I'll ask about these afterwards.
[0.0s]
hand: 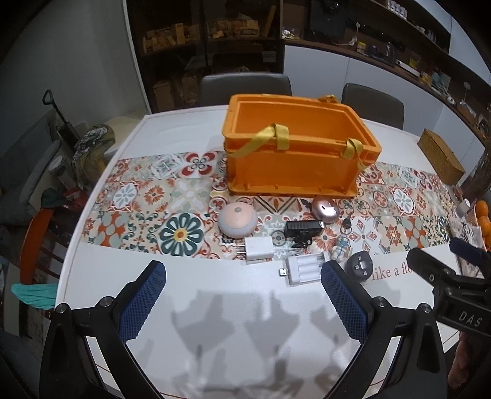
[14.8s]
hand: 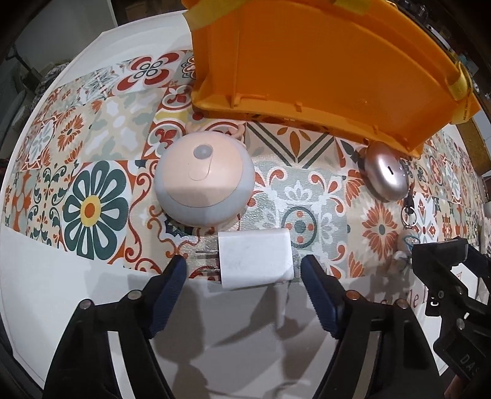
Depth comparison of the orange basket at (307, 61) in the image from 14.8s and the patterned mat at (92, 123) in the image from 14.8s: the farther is the patterned mat.
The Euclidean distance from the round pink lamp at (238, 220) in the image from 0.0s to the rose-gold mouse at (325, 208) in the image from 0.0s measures 16.9 cm.
